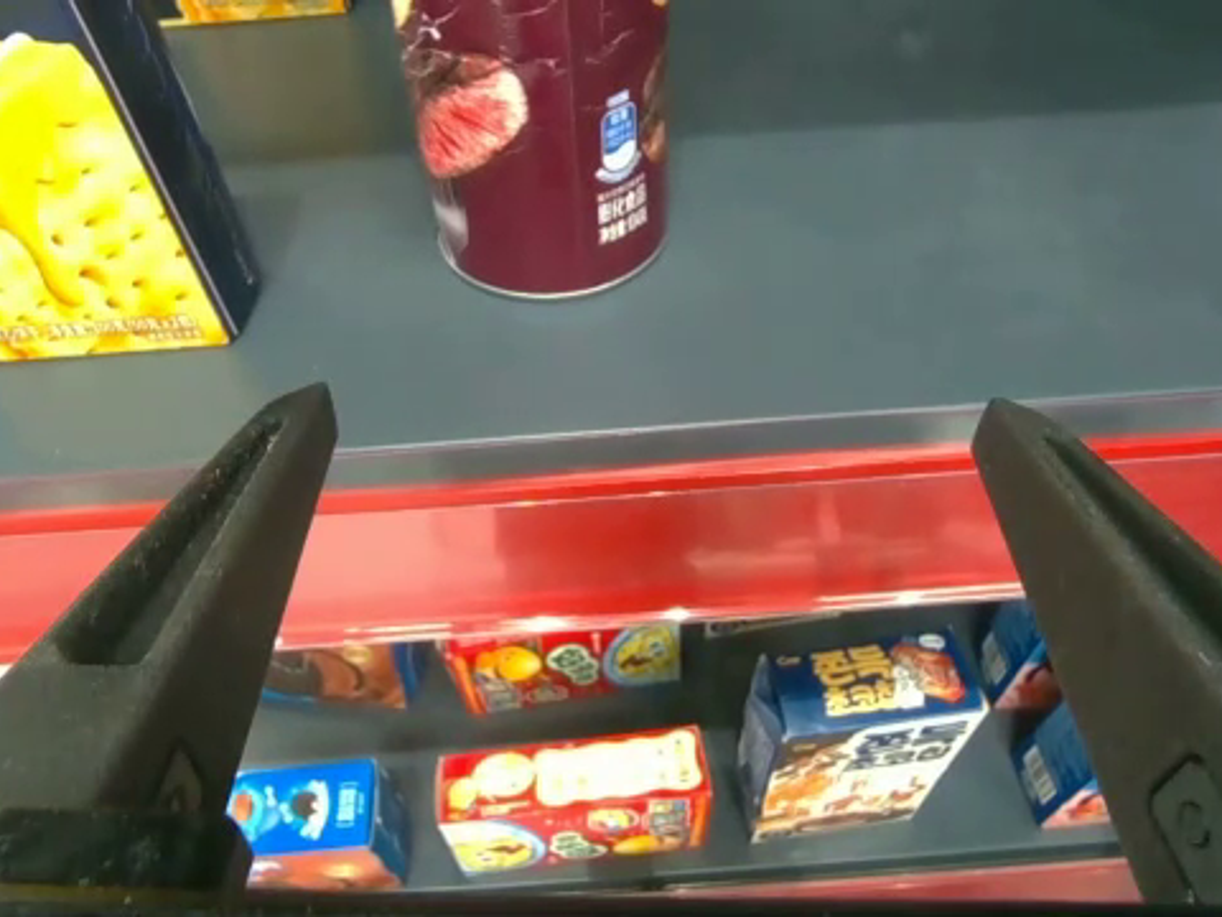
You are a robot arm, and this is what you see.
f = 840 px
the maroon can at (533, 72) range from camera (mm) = 186
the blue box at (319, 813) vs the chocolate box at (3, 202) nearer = chocolate box
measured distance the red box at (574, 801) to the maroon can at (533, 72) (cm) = 37.8
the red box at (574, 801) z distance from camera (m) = 0.452
